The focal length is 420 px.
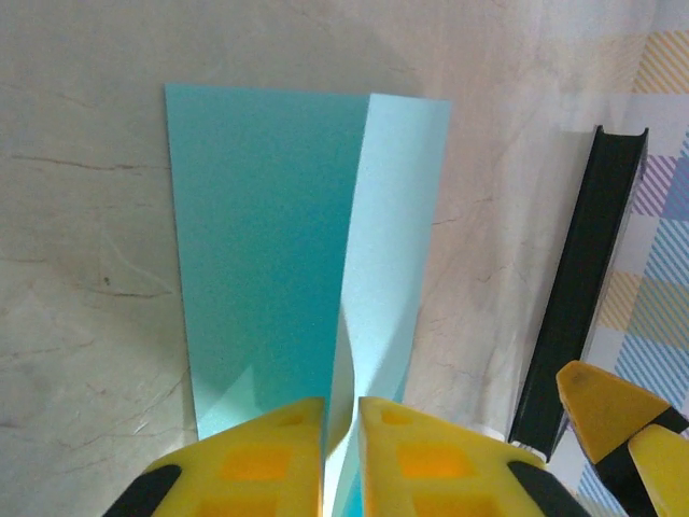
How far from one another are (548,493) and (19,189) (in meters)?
0.085

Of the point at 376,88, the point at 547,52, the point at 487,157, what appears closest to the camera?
the point at 376,88

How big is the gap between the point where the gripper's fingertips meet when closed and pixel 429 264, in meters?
0.100

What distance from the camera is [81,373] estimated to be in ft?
0.241

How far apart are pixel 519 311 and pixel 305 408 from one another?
1.004ft

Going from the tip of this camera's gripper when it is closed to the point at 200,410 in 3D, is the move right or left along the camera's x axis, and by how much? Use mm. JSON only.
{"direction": "left", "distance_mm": 32}

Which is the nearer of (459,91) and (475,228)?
(459,91)

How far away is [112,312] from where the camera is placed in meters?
0.075

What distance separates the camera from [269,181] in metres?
0.077

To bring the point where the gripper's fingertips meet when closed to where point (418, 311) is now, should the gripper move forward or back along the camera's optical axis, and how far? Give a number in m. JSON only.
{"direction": "forward", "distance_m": 0.090}

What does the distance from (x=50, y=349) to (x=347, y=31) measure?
94mm

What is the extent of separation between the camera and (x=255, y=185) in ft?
0.255

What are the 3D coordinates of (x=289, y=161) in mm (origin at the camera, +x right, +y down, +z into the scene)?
(-9, -18, 76)

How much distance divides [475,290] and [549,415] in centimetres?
29.5

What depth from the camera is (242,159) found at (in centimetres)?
7.6

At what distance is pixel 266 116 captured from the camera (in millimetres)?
74

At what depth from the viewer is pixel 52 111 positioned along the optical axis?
0.061 metres

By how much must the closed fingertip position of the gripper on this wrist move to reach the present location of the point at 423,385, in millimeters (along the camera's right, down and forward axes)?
(42, 27, 118)

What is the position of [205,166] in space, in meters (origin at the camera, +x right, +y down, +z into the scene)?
(-0.024, -0.017, 0.077)

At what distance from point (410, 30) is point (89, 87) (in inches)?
3.80

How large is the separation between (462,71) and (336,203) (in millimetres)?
114

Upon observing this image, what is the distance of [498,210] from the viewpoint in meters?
0.237

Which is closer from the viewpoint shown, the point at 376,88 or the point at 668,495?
the point at 376,88

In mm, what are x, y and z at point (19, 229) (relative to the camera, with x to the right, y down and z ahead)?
(-47, -4, 61)

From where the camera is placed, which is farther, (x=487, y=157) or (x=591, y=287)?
(x=591, y=287)

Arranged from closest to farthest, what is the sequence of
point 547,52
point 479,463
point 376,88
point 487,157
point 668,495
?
1. point 479,463
2. point 376,88
3. point 668,495
4. point 487,157
5. point 547,52

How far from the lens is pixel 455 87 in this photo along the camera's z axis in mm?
159
